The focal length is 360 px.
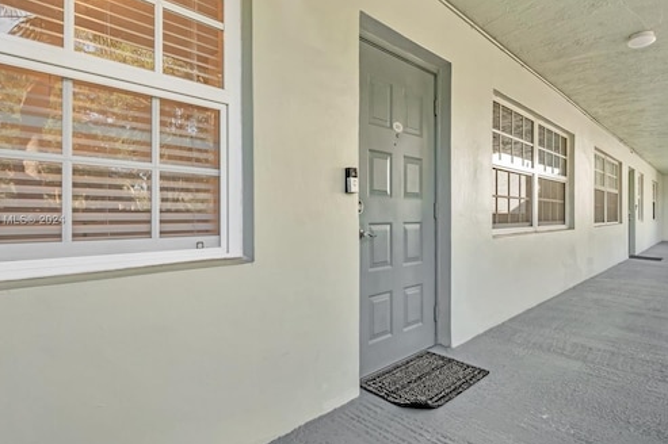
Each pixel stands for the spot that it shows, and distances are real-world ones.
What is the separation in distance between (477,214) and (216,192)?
2338 millimetres

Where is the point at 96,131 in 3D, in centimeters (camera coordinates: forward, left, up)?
(126, 84, 32)

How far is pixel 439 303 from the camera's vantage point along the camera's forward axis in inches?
114

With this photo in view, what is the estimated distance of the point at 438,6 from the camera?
266 centimetres

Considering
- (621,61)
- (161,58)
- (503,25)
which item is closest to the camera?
(161,58)

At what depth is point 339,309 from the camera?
78.3 inches

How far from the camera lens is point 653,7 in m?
2.77

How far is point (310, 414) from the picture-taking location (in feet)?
6.05

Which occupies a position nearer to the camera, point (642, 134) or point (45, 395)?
point (45, 395)

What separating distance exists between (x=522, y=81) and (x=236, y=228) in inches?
142

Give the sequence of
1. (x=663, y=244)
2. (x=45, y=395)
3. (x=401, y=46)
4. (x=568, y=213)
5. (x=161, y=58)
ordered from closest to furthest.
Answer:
(x=45, y=395), (x=161, y=58), (x=401, y=46), (x=568, y=213), (x=663, y=244)

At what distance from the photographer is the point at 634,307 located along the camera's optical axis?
4137mm

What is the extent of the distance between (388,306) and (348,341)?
55cm

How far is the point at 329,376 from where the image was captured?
1941 millimetres

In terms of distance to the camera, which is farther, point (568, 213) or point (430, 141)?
point (568, 213)

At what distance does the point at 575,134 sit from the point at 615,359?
12.0 ft

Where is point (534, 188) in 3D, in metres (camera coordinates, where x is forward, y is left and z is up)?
(4.25, -2.32, 0.39)

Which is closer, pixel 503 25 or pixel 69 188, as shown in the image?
pixel 69 188

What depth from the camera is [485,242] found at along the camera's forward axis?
3215 mm

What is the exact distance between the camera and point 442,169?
284cm

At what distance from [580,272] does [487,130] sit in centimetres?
351

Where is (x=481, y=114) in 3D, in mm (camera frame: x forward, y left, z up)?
(3166, -1280, 938)

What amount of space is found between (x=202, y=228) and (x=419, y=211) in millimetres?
1733
